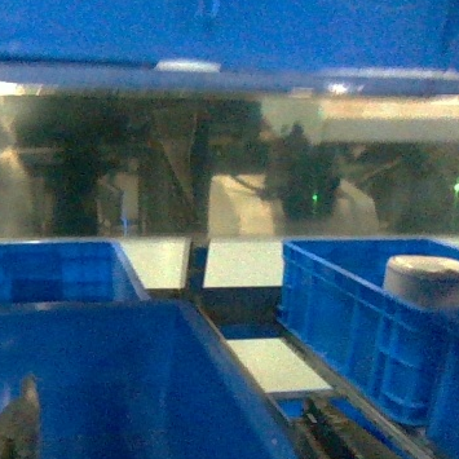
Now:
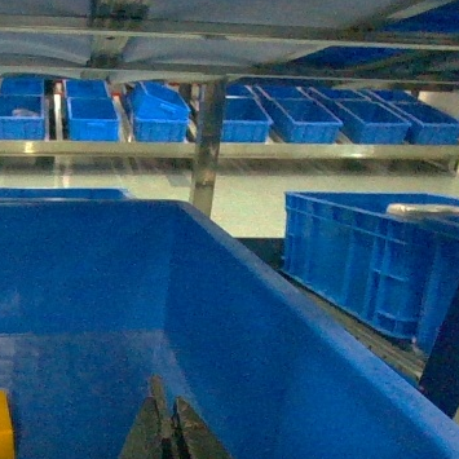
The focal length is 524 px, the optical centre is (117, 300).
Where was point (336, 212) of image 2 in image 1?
[339, 277]
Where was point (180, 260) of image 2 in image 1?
[181, 370]
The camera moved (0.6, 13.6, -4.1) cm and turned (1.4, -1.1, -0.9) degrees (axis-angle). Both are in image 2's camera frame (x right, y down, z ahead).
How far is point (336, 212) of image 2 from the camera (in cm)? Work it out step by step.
Match in image 1: (339, 277)
Lens distortion: small
Corrected for the turn = (339, 277) rotated by (-1.4, 1.1, 0.9) degrees = (351, 293)
Shift in y = 293 - 212 = 81 px
Pixels from centre = 293 - 300 = -7 px
Depth = (focal length * move down - pixels from centre * move ahead) / shift = (524 * 13.6 - (-7) * (-4.1)) / 81 = (7126.4 - 28.7) / 81 = 7097.7 / 81 = 87.6 cm
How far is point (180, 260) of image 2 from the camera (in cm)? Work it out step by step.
Match in image 1: (181, 370)
Lens distortion: small
Corrected for the turn = (181, 370) rotated by (-1.4, 1.1, 0.9) degrees = (190, 384)
Shift in y = 384 - 260 = 124 px
Pixels from centre = 384 - 300 = 84 px
Depth = (focal length * move down - pixels from centre * move ahead) / shift = (524 * 13.6 - 84 * (-4.1)) / 124 = (7126.4 - (-344.4)) / 124 = 7470.8 / 124 = 60.2 cm
